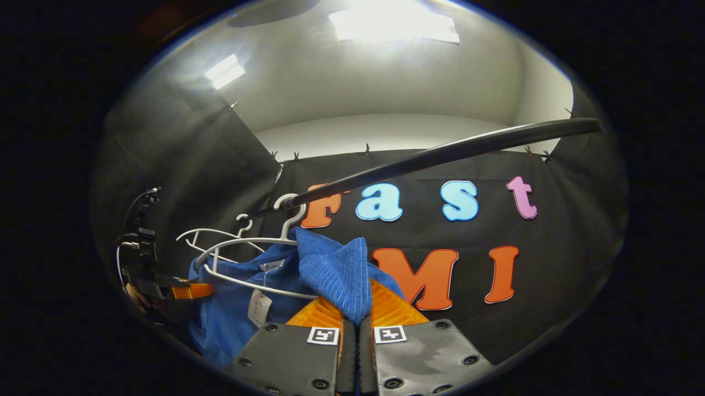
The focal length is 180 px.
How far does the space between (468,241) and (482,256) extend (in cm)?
11.1

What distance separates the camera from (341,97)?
1856mm

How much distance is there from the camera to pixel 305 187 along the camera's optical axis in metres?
1.113

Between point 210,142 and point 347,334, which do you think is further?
point 210,142

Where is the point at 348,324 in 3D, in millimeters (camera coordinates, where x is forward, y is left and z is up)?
(76, 3, -77)

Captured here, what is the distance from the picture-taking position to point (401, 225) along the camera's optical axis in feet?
2.676

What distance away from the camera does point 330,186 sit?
0.259 meters

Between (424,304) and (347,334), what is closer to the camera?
(347,334)

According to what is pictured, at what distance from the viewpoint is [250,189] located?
41.75 inches

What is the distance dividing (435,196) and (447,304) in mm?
605

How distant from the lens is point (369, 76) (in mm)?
1490

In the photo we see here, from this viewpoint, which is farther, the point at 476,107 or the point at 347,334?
the point at 476,107

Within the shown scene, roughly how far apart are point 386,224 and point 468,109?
6.933 feet

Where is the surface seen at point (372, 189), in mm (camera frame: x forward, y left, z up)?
(982, -100, 80)

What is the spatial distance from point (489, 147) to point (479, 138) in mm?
13

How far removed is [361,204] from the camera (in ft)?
3.108

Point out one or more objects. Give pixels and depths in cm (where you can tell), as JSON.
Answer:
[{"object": "black rail", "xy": [440, 157], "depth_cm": 15.1}, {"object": "blue garment", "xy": [331, 270], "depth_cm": 12.4}, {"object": "white hanger", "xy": [242, 241]}, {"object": "empty hanger", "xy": [211, 233]}]

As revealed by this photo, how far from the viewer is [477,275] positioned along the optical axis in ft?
1.870
